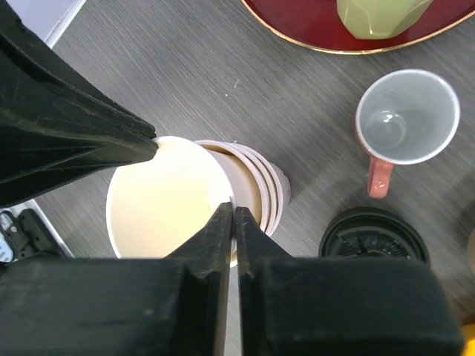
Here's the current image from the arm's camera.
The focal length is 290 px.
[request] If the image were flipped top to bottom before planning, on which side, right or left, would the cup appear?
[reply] Right.
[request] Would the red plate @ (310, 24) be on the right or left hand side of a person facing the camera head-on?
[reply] Left.
